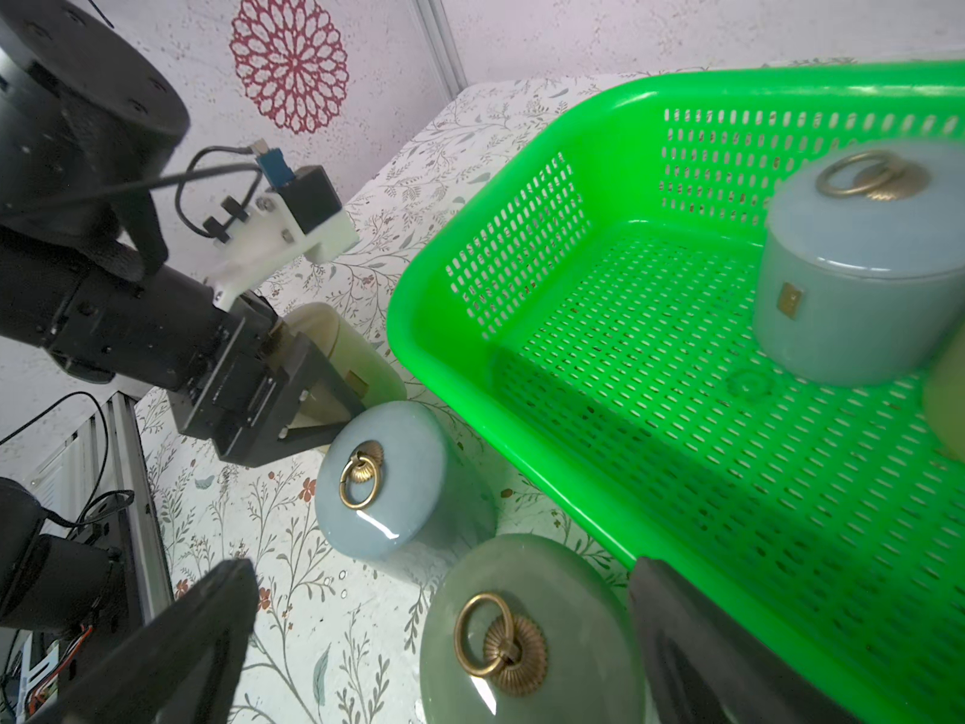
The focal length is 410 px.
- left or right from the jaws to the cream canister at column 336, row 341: left
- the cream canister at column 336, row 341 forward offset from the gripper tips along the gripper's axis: 15.7 cm
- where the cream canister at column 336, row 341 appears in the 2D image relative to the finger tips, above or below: above
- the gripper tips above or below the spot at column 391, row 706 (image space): above
